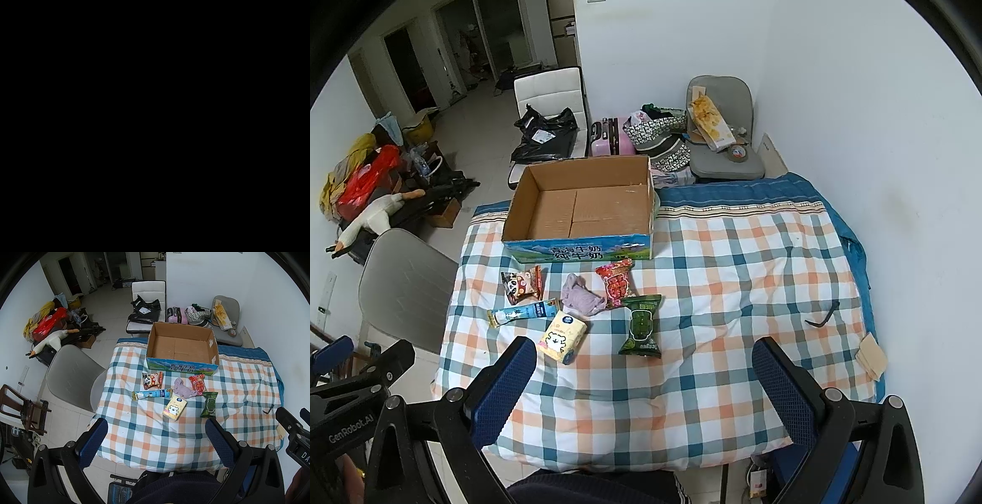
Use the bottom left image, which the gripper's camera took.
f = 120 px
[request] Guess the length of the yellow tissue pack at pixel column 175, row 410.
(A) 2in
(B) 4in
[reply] B
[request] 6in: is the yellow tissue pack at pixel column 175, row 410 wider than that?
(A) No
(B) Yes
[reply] A
